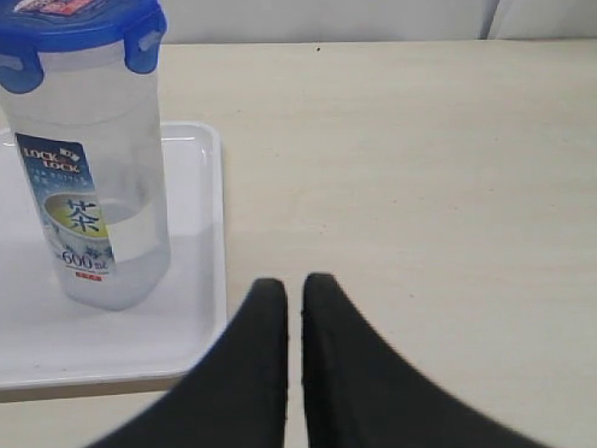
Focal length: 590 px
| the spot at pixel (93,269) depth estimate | 0.33 m. |
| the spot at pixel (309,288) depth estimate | 0.11 m. |
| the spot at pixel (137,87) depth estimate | 0.26 m. |
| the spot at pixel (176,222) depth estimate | 0.42 m. |
